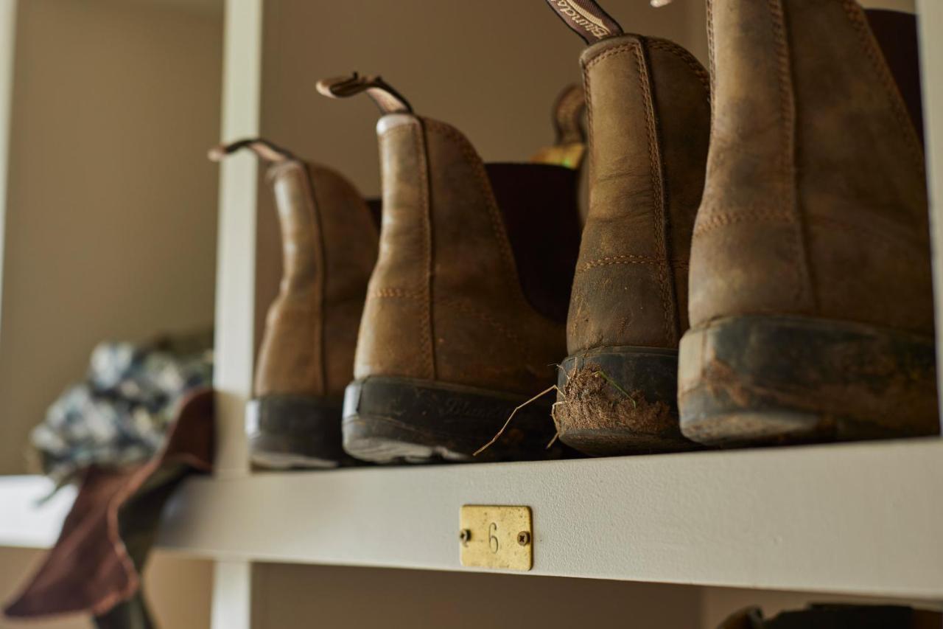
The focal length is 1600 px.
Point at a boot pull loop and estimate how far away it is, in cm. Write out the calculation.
Pixel: (370, 88)
Edges: (318, 81), (411, 107)
Size in pixels = sqrt((411 - 318)**2 + (107 - 81)**2) = 97 px
Real size ~ 4.5 cm
Depth = focal length * real size / size in pixels = 1600 * 4.5 / 97 = 74.2 cm
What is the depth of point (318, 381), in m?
0.830
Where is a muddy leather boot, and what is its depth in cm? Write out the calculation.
Pixel: (457, 296)
Edges: (457, 131), (457, 460)
Size in pixels = 460 - 131 = 329 px
Real size ~ 15.1 cm
Depth = focal length * real size / size in pixels = 1600 * 15.1 / 329 = 73.4 cm
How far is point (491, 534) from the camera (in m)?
0.684
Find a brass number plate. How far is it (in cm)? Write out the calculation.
Pixel: (496, 537)
Edges: (460, 527), (533, 547)
Size in pixels = sqrt((533 - 460)**2 + (547 - 527)**2) = 76 px
Real size ~ 3.2 cm
Depth = focal length * real size / size in pixels = 1600 * 3.2 / 76 = 67.4 cm
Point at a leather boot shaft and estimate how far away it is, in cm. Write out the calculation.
Pixel: (639, 194)
Edges: (627, 343), (653, 37)
Size in pixels = sqrt((653 - 627)**2 + (343 - 37)**2) = 307 px
Real size ~ 12.4 cm
Depth = focal length * real size / size in pixels = 1600 * 12.4 / 307 = 64.6 cm
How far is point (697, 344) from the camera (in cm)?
57.2
